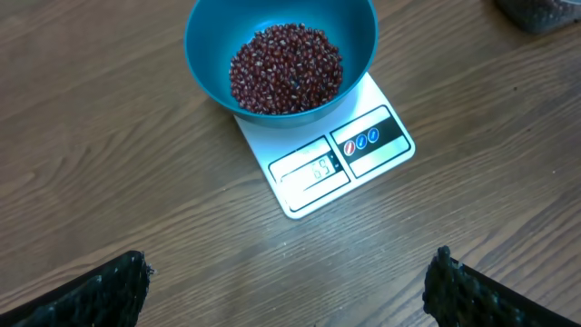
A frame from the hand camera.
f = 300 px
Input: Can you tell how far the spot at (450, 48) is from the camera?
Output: About 35.1 centimeters.
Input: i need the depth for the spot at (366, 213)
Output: About 30.3 centimeters.
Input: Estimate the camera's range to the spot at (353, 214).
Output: About 30.3 centimeters.
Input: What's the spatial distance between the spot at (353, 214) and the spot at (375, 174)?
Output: About 4.7 centimeters.
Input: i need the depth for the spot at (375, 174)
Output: About 30.0 centimeters.
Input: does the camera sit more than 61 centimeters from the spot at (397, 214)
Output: No.
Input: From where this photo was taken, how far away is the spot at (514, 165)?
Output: About 30.6 centimeters.
